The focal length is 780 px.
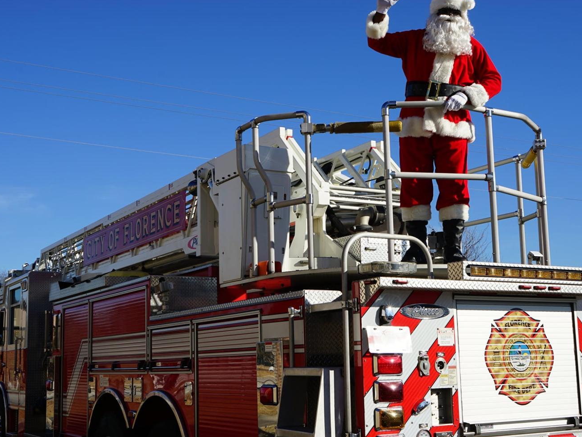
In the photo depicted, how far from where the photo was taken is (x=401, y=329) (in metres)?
4.43

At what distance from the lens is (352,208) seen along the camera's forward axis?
698 centimetres

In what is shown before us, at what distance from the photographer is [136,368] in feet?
22.0

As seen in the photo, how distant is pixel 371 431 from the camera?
4.22 meters

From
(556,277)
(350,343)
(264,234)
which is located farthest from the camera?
(264,234)

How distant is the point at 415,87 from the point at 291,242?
5.36ft

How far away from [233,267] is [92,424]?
249 cm

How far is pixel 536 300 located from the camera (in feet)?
16.7

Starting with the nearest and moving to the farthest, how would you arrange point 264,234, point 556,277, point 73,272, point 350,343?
point 350,343 → point 556,277 → point 264,234 → point 73,272

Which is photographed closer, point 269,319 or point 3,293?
point 269,319

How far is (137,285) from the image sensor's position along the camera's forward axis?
6810 mm

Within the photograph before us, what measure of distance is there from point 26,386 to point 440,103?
655 centimetres

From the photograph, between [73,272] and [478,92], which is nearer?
[478,92]

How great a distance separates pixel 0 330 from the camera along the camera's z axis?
10973 millimetres

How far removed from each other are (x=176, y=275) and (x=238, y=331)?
160 centimetres

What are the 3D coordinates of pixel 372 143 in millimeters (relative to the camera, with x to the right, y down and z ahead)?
(874, -809, 8388)

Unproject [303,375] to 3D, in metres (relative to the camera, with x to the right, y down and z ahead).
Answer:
(0.07, 0.91, 4.46)

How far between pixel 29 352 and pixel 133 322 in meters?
3.34

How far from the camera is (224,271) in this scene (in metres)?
6.40

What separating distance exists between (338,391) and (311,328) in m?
0.49

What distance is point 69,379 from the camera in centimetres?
820

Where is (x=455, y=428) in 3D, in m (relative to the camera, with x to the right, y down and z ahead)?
(0.97, 1.24, 4.56)

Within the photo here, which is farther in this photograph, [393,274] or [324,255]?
[324,255]
